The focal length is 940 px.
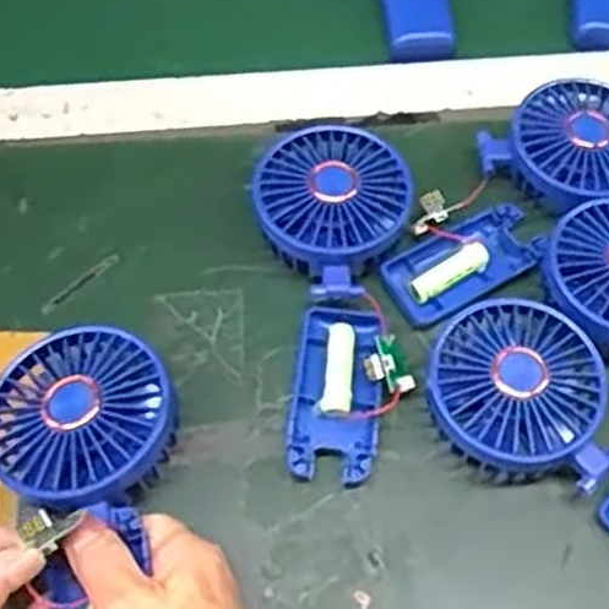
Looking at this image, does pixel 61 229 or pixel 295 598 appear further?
pixel 61 229

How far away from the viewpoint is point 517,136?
0.547 meters

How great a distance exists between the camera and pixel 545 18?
78.2 cm

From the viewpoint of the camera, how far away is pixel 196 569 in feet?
1.327

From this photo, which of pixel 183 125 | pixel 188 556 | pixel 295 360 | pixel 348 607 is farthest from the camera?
pixel 183 125

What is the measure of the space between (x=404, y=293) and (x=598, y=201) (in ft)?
0.398

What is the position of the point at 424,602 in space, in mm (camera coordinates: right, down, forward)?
(58, 140, 455)

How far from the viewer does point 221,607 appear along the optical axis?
15.45 inches

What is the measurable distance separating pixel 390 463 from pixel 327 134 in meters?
0.192

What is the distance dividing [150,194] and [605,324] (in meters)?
0.273

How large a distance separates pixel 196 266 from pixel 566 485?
236mm

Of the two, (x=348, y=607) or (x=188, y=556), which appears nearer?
(x=188, y=556)

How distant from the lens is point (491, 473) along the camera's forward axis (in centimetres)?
48.0

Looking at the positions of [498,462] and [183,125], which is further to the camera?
[183,125]

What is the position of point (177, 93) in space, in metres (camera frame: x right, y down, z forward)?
(-0.080, -0.134, 0.594)

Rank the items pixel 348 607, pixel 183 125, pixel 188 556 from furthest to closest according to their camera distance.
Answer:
pixel 183 125 > pixel 348 607 > pixel 188 556

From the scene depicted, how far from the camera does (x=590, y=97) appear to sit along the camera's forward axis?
0.562m

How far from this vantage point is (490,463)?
1.521ft

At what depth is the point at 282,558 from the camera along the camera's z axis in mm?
466

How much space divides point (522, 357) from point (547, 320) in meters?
0.031

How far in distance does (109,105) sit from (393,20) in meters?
0.191

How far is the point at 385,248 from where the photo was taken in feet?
1.745

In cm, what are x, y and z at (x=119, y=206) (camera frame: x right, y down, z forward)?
(-10.9, -5.9, 56.2)
